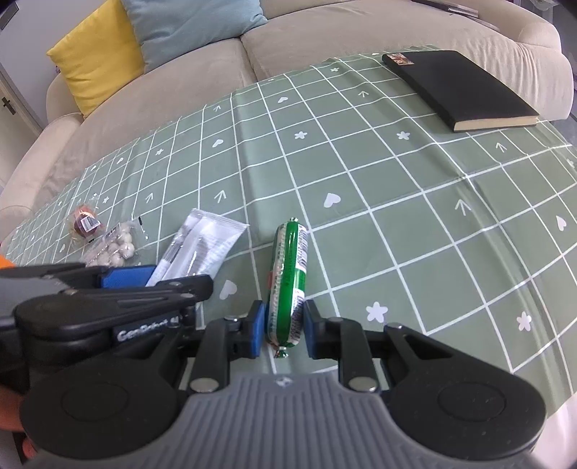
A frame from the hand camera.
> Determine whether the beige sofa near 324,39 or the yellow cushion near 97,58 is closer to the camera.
the beige sofa
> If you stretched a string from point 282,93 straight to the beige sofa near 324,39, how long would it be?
24.1 cm
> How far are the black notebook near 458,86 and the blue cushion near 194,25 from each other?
77.7 cm
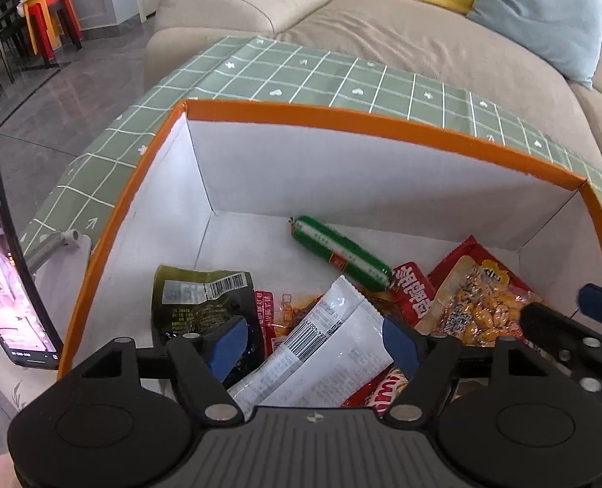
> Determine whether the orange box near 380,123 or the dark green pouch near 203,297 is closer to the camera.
the orange box
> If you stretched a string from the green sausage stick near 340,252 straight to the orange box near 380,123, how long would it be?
9.7 cm
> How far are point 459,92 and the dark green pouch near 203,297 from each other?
45.9 cm
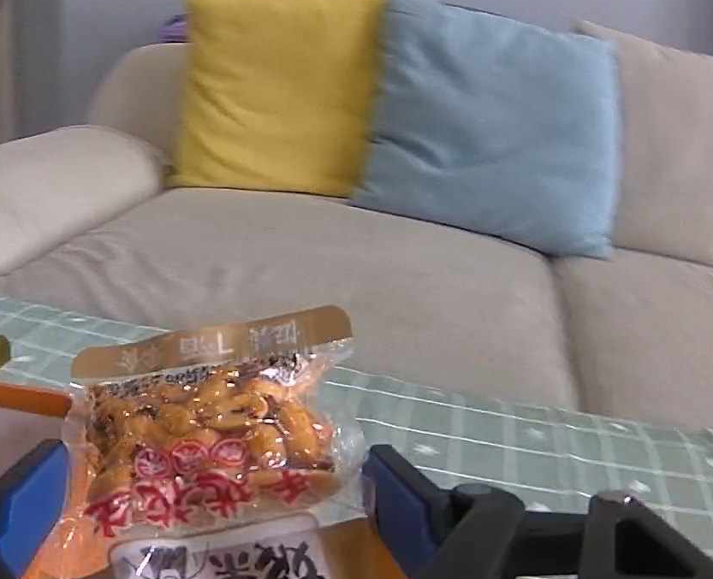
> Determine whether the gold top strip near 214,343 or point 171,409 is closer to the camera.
point 171,409
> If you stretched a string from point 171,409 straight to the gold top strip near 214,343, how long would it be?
3.1 cm
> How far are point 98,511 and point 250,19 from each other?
114.0 cm
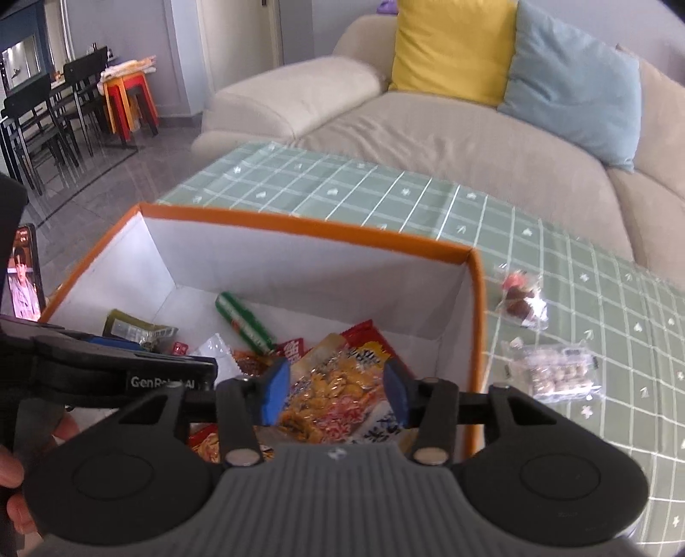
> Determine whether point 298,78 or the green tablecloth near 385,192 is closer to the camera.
the green tablecloth near 385,192
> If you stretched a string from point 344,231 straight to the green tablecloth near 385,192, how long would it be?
26.1 cm
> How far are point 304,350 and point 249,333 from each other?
5.0 cm
